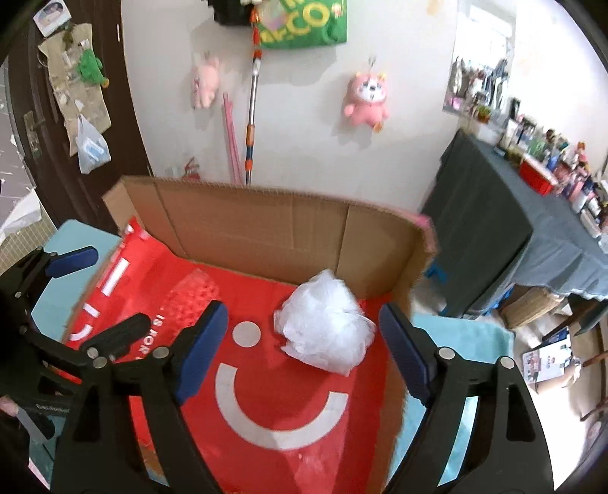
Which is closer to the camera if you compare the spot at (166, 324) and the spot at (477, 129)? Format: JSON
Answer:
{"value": "spot at (166, 324)"}
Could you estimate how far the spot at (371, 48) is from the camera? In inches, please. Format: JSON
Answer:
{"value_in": 26.1}
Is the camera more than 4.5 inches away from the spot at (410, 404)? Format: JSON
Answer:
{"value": true}
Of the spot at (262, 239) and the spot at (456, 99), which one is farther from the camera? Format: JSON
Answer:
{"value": "spot at (456, 99)"}
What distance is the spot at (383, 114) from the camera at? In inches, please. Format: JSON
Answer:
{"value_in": 32.1}
